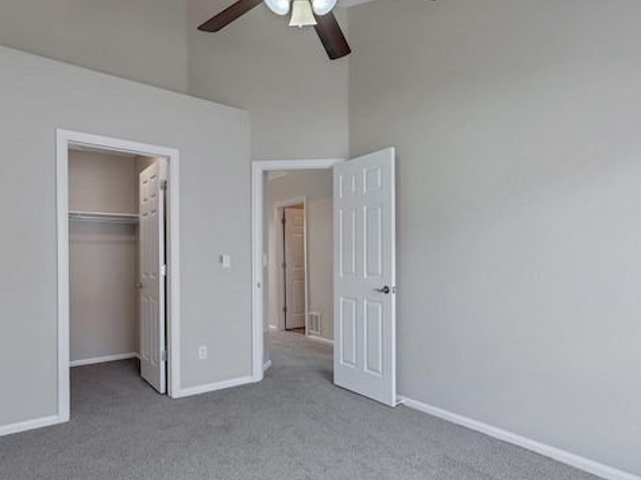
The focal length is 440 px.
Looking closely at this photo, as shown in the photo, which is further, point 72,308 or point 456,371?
point 72,308

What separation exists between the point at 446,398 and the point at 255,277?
194 cm

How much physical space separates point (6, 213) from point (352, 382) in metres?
2.74

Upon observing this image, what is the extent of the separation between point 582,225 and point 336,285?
2.06m

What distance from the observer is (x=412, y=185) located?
3.30 metres

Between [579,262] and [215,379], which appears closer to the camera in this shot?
[579,262]

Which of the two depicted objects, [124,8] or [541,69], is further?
[124,8]

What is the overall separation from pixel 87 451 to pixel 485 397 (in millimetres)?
2456

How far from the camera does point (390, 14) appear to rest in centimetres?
355

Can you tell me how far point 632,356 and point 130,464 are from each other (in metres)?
2.71

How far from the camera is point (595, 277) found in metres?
2.23

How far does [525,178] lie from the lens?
8.42 feet

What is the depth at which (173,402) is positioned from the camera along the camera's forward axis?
3.47 m

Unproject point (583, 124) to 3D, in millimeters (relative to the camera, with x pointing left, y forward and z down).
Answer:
(-1423, 2299, -622)

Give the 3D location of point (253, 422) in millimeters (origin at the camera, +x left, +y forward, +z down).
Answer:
(460, 3003, 1263)

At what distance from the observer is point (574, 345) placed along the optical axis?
7.58 feet

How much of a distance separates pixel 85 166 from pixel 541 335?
466 cm

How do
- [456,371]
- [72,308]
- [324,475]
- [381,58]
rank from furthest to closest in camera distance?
[72,308], [381,58], [456,371], [324,475]

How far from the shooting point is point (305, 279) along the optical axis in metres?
6.25

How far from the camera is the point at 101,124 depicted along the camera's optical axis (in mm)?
3341

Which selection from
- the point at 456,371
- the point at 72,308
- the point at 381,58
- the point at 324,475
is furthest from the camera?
the point at 72,308

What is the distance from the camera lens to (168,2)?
168 inches

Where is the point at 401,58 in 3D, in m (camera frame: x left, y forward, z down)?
(-0.64, 3.44, -1.41)
